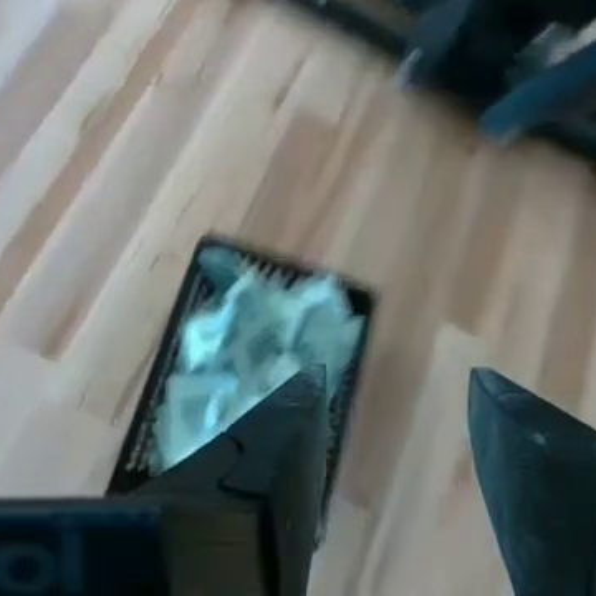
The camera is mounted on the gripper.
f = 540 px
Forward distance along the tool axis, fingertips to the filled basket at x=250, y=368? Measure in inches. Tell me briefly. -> 6 inches ahead.
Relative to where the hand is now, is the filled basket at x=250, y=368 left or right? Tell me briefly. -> Left.
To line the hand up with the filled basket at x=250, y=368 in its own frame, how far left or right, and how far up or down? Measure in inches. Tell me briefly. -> Shift 3 inches to the left and 3 inches down.
